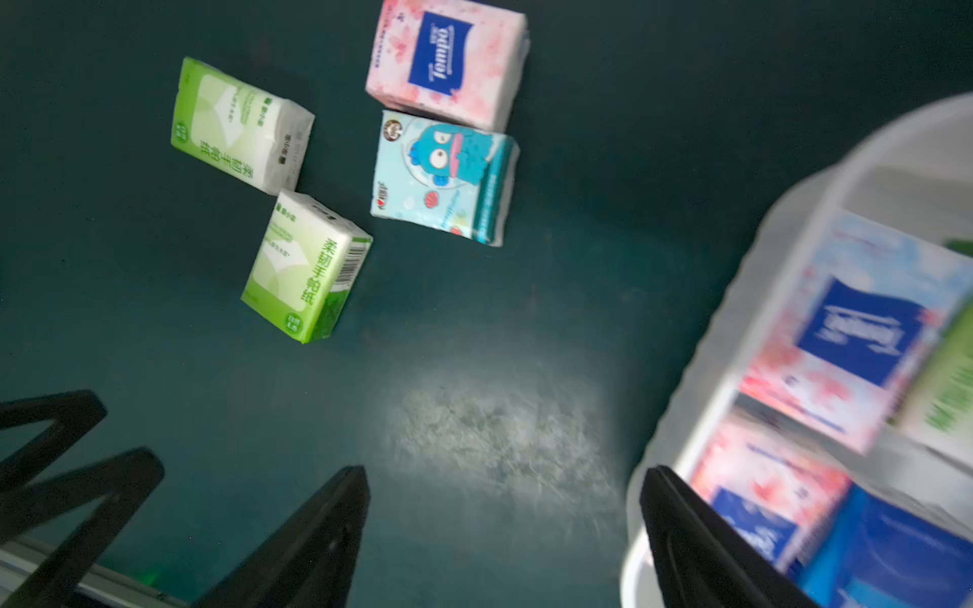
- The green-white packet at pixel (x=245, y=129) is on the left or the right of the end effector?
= left
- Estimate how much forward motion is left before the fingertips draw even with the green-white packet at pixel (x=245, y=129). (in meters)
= 0.162
